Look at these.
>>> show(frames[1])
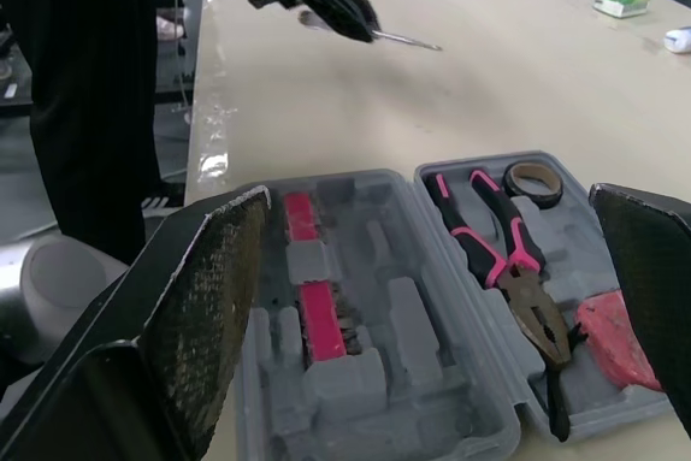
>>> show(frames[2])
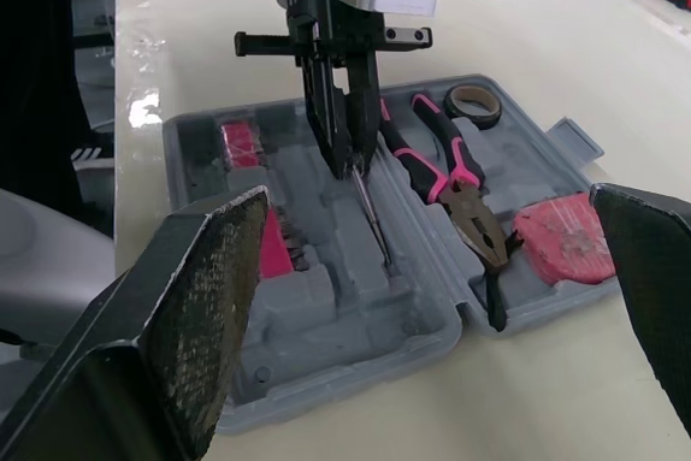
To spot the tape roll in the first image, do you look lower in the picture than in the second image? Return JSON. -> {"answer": "yes"}
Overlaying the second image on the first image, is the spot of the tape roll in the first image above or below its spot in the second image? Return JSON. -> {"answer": "below"}
